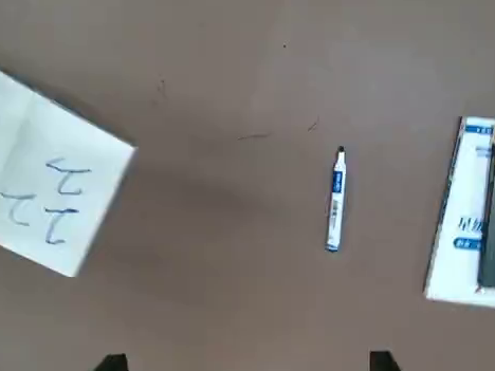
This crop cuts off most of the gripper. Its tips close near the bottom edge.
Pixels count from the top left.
Tell me the up/down offset of the marker relative to the end effector's line of sight in the wrist image. I need it in mm. Just the number. Use signs: + is up. -> +10
Give me the side offset to the marker, measured from the fingertips. I need it in mm. Just the number. Positive means left. -> -84
